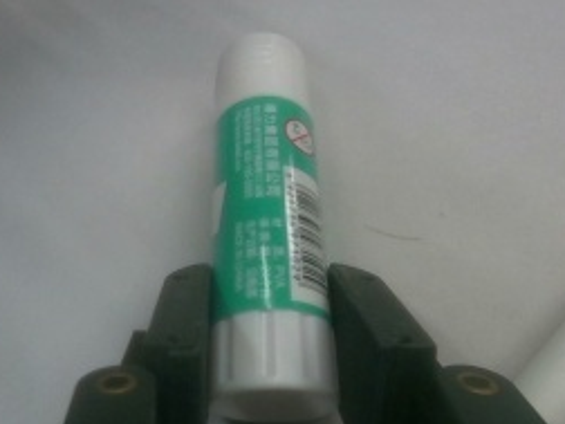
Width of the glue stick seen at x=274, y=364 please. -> Maybe 1.9 centimetres.
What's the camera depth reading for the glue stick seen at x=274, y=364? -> 7.1 centimetres, roughly.
